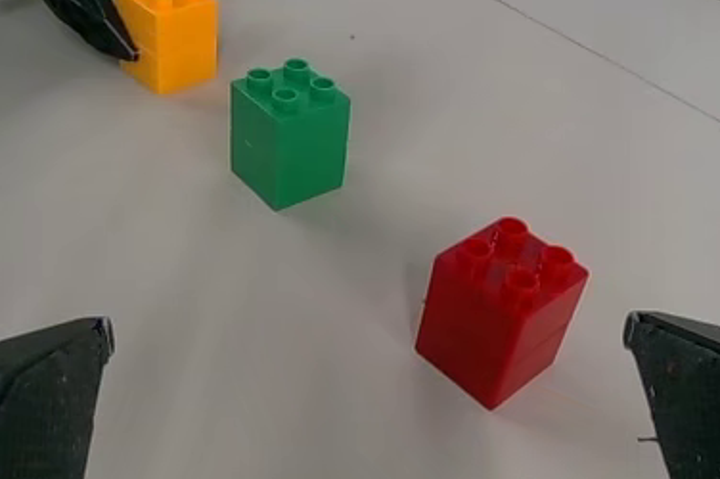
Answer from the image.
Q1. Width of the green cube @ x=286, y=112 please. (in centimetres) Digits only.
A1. 4.2

